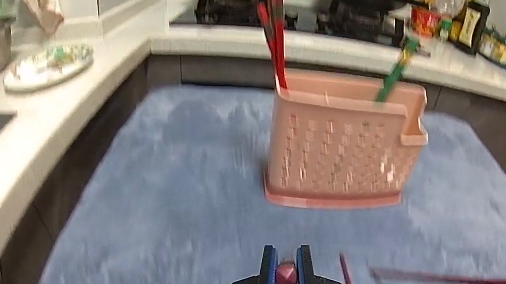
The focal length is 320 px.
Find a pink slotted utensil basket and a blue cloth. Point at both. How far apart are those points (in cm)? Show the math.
Pink slotted utensil basket: at (341, 150), depth ≈ 34.1 cm
Blue cloth: at (172, 219), depth ≈ 34.8 cm
Difference across the image ≈ 20.7 cm
Depth difference = 34.8 - 34.1 = 0.7 cm
Distance = √(difference across the image² + depth difference²) = √(20.7² + 0.7²) = 20.7 cm
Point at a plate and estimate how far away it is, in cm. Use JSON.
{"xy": [42, 70], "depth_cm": 47.6}
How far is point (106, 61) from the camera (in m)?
0.536
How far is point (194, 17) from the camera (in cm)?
81.3
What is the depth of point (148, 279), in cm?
28.6
